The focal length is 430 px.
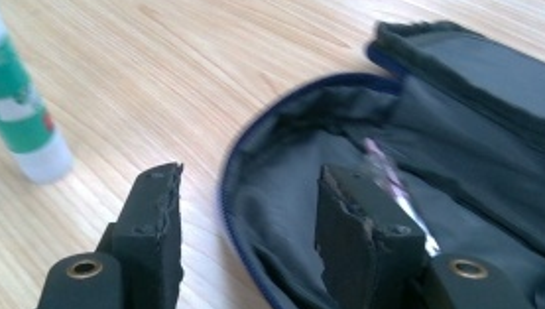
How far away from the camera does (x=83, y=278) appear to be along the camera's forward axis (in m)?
0.062

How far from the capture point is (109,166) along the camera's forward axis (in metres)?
0.218

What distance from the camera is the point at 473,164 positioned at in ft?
0.666

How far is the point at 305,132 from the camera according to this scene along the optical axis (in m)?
0.220

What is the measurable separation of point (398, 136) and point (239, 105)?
0.290 feet

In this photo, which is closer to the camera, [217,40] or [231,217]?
[231,217]

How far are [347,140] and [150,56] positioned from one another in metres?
0.140

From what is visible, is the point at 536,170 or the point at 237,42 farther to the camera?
the point at 237,42

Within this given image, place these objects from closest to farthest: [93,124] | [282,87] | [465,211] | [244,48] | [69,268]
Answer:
[69,268]
[465,211]
[93,124]
[282,87]
[244,48]

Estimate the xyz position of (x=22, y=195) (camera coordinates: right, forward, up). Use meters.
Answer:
(-0.128, 0.204, -0.021)

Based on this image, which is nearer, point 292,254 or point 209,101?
point 292,254

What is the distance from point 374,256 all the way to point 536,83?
191 millimetres

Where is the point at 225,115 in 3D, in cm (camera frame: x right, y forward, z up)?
(-2.8, 24.5, 2.2)

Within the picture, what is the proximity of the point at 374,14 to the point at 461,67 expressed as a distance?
0.374 feet

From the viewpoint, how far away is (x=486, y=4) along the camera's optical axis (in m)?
0.322

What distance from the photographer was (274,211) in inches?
7.34

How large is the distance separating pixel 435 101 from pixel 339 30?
11.4 cm

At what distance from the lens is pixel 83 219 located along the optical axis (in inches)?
7.77

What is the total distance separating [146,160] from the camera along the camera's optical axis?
0.728ft

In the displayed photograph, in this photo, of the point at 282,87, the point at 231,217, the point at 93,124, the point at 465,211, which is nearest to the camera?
the point at 231,217

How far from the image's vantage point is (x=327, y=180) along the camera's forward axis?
99 mm

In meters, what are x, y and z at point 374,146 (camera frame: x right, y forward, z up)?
(0.048, 0.214, 0.003)

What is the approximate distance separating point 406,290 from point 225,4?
27.8cm
